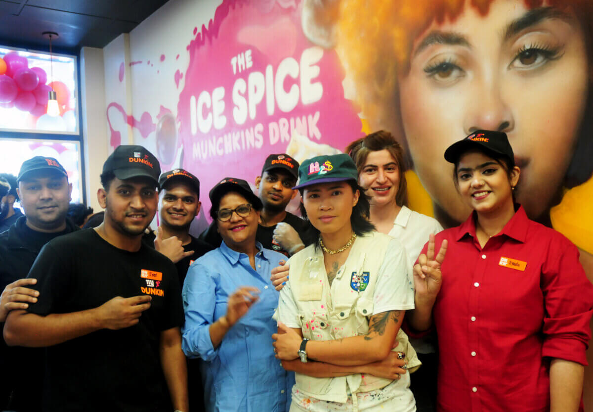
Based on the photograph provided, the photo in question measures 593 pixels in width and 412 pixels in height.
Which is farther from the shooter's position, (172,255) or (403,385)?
(172,255)

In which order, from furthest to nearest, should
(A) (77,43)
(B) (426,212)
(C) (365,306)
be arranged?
1. (A) (77,43)
2. (B) (426,212)
3. (C) (365,306)

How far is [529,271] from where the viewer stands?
1593 mm

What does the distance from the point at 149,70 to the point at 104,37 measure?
4.22 feet

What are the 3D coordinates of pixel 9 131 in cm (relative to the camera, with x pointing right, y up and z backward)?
(-404, 105, -624)

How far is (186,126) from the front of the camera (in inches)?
187

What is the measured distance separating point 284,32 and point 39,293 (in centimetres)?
255

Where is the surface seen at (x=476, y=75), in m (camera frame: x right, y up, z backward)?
(0.87, 0.63, -2.14)

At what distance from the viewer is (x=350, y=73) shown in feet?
9.18

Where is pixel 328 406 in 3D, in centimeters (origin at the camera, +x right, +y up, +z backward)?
(11, -71, -157)

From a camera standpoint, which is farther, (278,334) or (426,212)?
(426,212)

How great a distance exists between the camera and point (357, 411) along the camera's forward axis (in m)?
1.52

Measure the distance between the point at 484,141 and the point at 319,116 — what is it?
1544mm

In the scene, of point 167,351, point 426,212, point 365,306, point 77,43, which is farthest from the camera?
point 77,43

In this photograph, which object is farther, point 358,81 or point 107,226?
point 358,81

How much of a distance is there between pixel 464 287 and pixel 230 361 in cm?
102

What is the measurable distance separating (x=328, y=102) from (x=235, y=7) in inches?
64.6

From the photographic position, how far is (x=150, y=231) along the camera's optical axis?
3146mm

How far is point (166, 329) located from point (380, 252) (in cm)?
100

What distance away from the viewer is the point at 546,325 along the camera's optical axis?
61.1 inches

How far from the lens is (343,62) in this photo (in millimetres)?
2844

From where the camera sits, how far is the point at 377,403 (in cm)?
153

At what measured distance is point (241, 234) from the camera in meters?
2.05
